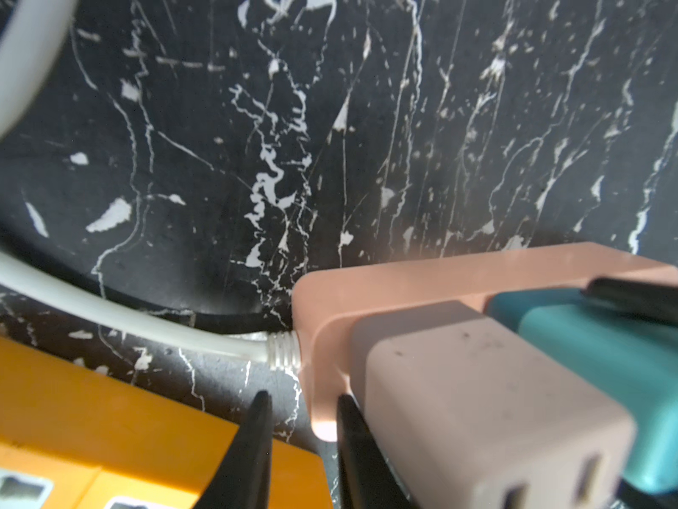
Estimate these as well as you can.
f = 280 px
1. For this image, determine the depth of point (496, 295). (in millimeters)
112 millimeters
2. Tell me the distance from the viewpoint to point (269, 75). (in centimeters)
8.6 centimeters
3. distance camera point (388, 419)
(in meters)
0.070 meters
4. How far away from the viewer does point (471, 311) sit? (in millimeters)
98 millimeters
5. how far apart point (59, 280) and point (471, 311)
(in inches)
5.3 inches
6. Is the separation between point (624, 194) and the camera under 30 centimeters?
yes
